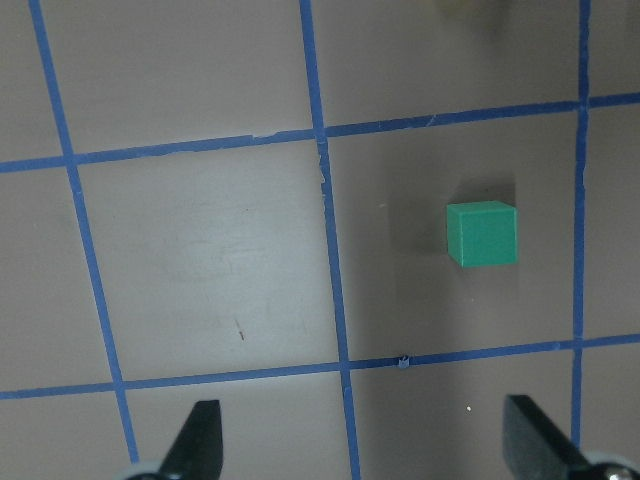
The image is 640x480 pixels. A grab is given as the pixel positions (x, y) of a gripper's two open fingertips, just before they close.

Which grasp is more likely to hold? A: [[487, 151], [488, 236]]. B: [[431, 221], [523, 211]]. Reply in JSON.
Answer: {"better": "B", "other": "finger_hits_object"}

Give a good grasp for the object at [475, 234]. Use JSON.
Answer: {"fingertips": [[478, 189], [478, 271]]}

